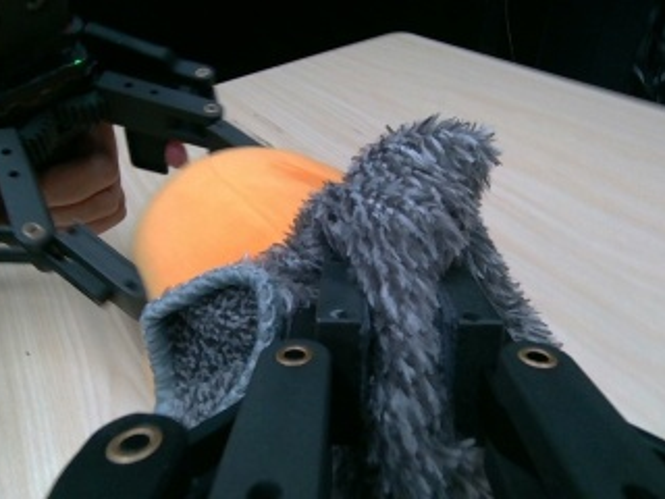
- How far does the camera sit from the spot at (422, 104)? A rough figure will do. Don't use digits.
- Four hundred eighty-six millimetres
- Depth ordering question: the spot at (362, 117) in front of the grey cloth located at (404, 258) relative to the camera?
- No
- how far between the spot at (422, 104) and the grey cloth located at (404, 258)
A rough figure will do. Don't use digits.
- Four hundred forty-one millimetres
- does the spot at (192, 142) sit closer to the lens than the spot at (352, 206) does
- No
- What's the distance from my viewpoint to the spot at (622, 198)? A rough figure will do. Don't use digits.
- Three hundred thirty-five millimetres
